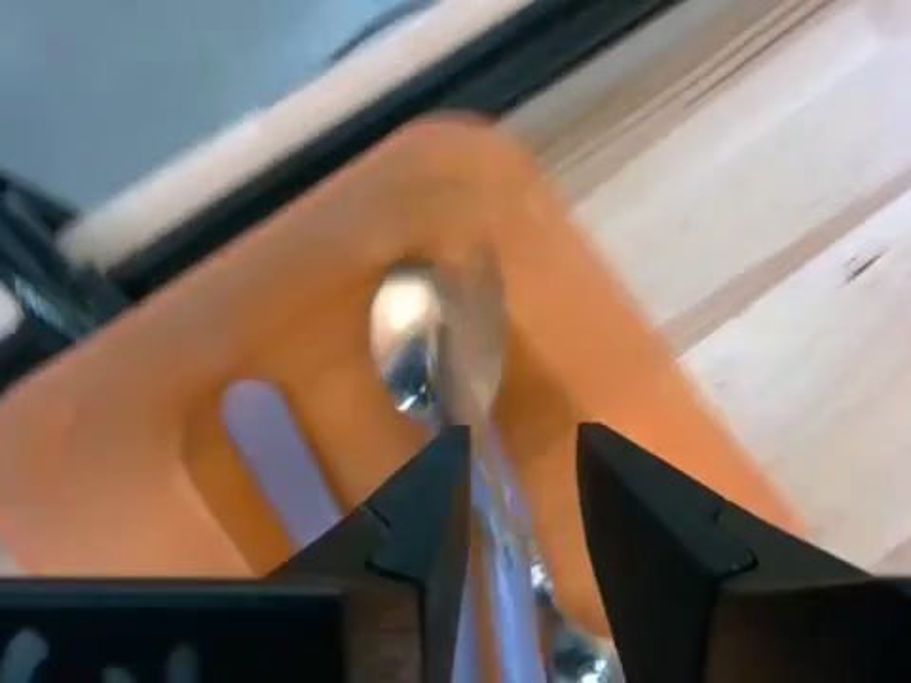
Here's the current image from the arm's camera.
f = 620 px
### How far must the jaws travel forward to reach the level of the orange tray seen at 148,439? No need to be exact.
5 cm

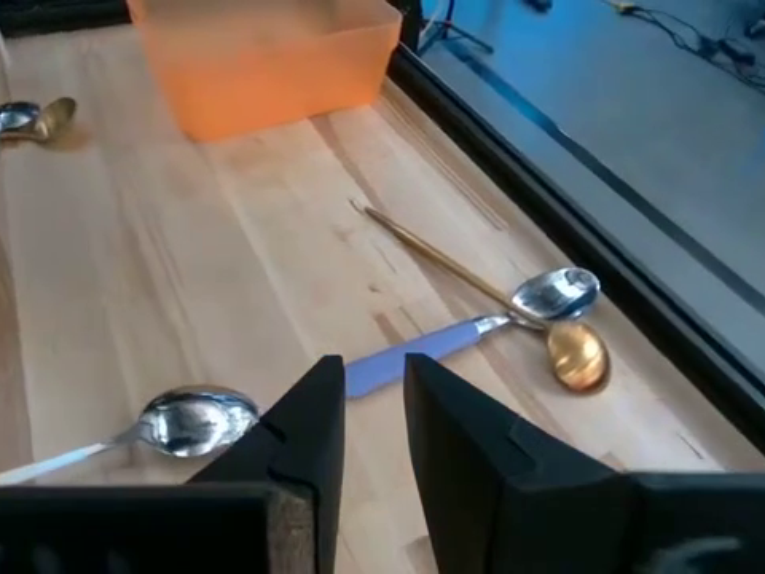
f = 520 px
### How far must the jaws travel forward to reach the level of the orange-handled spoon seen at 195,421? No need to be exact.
11 cm

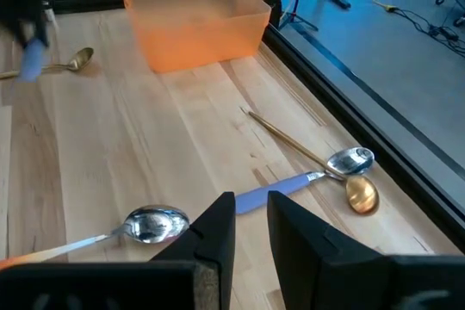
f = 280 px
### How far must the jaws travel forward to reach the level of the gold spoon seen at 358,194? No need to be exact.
14 cm

